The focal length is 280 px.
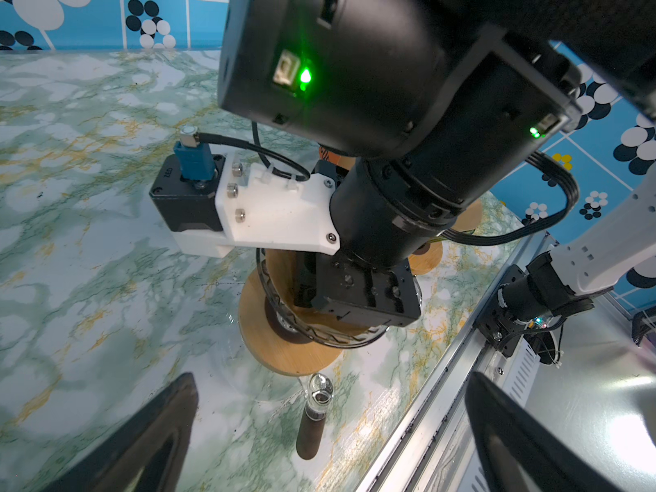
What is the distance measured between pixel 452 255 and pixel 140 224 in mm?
510

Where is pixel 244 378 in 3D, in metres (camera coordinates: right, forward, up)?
(-0.091, 0.312, -0.134)

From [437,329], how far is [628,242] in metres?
0.245

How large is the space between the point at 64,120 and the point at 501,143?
526 mm

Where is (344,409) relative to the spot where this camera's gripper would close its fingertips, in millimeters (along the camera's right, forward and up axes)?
(20, 236, -132)

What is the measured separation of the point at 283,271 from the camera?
17.6 cm

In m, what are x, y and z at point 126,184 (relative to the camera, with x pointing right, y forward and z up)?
(-0.269, 0.364, 0.078)

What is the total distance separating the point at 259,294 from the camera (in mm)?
235

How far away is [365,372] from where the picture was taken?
364mm

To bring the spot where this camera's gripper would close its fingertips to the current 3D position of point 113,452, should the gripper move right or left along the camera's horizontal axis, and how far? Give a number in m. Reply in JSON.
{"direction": "left", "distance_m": 0.048}

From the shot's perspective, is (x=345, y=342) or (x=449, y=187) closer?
(x=449, y=187)

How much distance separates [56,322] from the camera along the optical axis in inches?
10.84

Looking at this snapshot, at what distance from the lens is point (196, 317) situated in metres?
0.322

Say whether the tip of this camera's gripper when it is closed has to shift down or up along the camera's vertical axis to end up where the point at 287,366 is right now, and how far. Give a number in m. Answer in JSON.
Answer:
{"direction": "down", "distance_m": 0.041}

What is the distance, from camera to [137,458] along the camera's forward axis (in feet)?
0.237

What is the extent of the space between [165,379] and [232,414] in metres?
0.075

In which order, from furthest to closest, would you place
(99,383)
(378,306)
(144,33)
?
1. (144,33)
2. (99,383)
3. (378,306)

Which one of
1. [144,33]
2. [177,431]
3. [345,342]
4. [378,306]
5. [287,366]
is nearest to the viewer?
[177,431]

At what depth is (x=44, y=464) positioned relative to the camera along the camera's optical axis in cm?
23.4

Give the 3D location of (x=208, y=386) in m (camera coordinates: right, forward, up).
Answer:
(-0.123, 0.297, -0.135)

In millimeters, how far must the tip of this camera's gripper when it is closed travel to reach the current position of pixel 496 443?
52

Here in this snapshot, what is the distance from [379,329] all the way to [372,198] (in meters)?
0.095

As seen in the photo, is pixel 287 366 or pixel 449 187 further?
pixel 287 366

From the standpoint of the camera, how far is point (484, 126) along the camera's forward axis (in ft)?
0.302

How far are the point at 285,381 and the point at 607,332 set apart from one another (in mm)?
679

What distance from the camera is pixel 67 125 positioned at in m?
0.372
